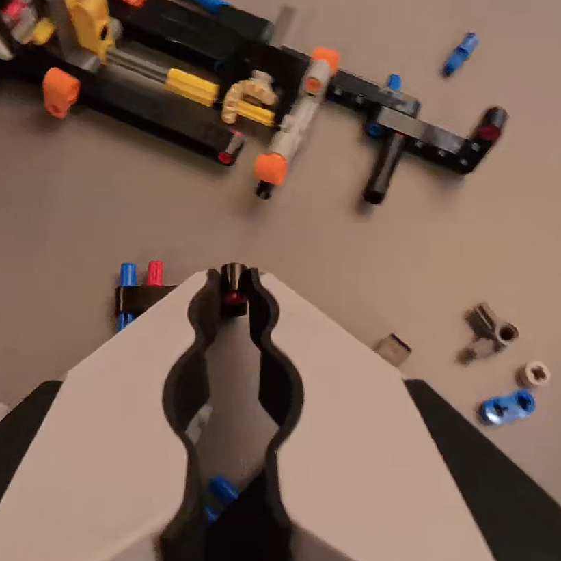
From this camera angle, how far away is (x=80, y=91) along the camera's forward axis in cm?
18.1

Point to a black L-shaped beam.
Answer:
(141,296)

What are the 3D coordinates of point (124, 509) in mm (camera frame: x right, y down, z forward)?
(-21, 30, 68)

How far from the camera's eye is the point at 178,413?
0.094 metres

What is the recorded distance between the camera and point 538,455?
16.6cm

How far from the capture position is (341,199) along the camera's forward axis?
18.9 centimetres

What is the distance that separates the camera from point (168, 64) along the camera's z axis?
0.199 metres

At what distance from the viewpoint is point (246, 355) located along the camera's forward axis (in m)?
0.166

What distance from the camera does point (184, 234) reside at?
177mm

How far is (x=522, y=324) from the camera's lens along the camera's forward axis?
180 millimetres

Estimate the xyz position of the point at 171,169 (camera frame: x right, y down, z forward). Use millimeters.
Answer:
(-38, -35, 185)
